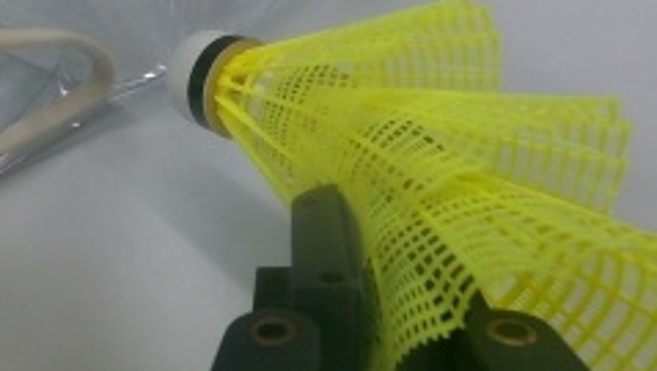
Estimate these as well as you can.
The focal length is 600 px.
In terms of distance to the camera, between the surface at (471, 199) and the surface at (100, 141) the larger belongs to the surface at (100, 141).
The distance from the camera to the surface at (443, 240) is 8 centimetres.
The depth at the surface at (364, 325) is 8 centimetres.
The distance between the lens and the surface at (589, 81) is 23 centimetres.
The depth at the surface at (553, 361) is 7 centimetres.
The surface at (372, 325) lies at roughly 8 centimetres from the camera.
